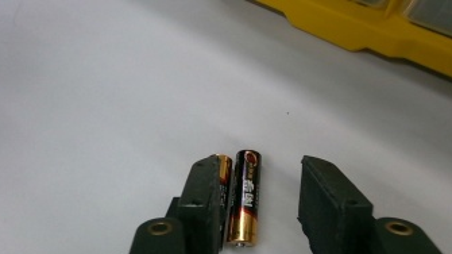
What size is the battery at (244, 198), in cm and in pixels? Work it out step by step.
Physical size ≈ 4.9 cm
Opposite edges: (240, 246), (248, 151)
Size in pixels = √((248 - 240)² + (246 - 151)²) = 95 px
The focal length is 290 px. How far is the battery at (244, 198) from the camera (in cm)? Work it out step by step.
Distance from the camera = focal length × physical size / size in pixels = 290 × 4.9 / 95 = 15.0 cm
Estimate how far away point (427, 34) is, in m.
0.170
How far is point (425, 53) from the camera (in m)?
0.173
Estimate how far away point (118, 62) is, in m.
0.212
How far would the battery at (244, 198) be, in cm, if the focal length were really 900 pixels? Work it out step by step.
Distance from the camera = focal length × physical size / size in pixels = 900 × 4.9 / 95 = 46.4 cm
